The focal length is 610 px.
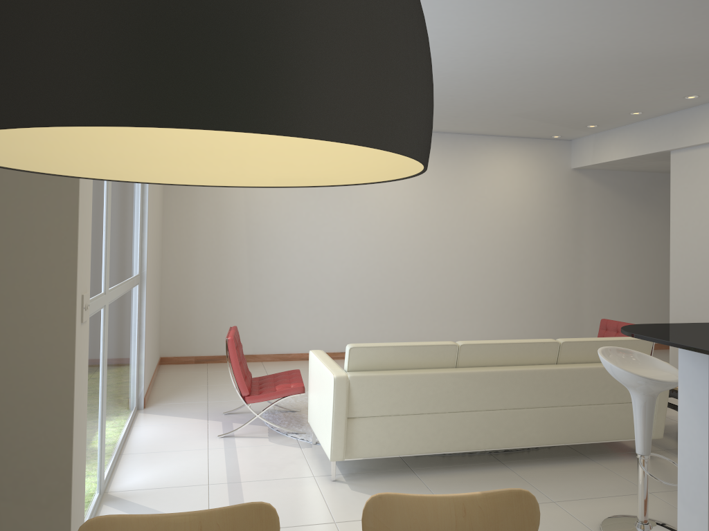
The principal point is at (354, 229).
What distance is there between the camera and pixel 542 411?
14.4ft

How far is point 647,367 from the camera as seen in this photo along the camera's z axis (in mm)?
3556

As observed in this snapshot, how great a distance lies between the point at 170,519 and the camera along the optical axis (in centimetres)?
164

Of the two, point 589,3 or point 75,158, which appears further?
point 589,3

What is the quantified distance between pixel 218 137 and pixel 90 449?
297cm

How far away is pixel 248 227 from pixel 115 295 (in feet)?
13.0

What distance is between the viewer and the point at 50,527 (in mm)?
2158

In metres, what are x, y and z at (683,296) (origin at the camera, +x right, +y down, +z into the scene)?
(3.83, 0.79, 7.15)

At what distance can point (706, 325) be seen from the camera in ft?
10.3

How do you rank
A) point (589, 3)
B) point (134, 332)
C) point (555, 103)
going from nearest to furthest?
point (589, 3) < point (134, 332) < point (555, 103)

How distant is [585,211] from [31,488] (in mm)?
8586

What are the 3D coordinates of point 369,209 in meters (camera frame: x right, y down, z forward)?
(0.21, -0.27, 8.49)

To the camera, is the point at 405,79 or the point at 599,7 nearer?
the point at 405,79

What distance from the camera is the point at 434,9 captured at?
4.16 m

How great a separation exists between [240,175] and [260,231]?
7.11 meters

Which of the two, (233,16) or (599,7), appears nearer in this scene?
(233,16)

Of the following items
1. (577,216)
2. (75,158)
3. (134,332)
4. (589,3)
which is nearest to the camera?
(75,158)

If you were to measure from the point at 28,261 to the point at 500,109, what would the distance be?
6.02 m

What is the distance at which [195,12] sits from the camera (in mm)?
514

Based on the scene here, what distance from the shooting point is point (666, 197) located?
9.63m

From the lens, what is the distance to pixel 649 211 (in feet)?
31.3

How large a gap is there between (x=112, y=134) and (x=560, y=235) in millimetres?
8878

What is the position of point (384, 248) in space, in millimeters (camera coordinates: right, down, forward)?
(419, 267, 8525)
